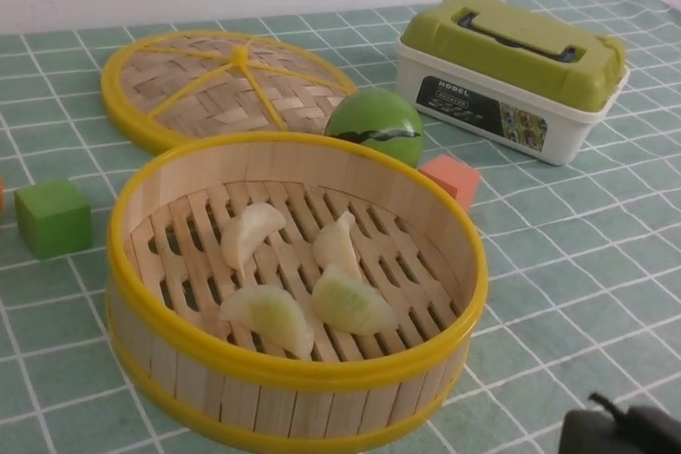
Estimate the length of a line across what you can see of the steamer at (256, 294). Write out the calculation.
Actual size ≈ 20.9 cm
Opposite edges: (107, 292), (486, 298)
Size in pixels = √((486 - 107)² + (298 - 292)²) = 379 px
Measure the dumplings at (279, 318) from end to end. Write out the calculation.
Actual size ≈ 5.1 cm
Opposite edges: (234, 294), (314, 336)
Size in pixels = √((314 - 234)² + (336 - 294)²) = 90 px
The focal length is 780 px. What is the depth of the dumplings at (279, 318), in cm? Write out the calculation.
Distance from the camera = focal length × actual size / size in pixels = 780 × 5.1 / 90 = 44.2 cm
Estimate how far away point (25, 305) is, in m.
0.474
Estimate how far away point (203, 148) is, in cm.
51.9
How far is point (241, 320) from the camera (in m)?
0.434
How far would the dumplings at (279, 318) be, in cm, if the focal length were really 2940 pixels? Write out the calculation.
Distance from the camera = focal length × actual size / size in pixels = 2940 × 5.1 / 90 = 166.6 cm
